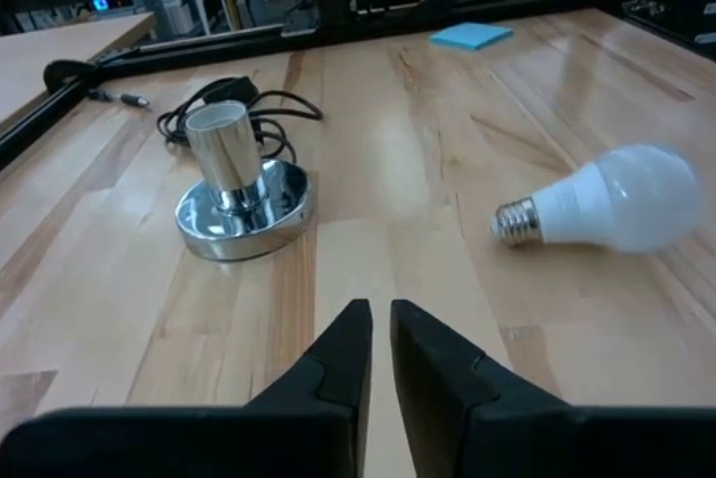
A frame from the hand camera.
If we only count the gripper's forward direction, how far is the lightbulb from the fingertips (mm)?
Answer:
105 mm.
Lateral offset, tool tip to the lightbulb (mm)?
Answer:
126 mm right.
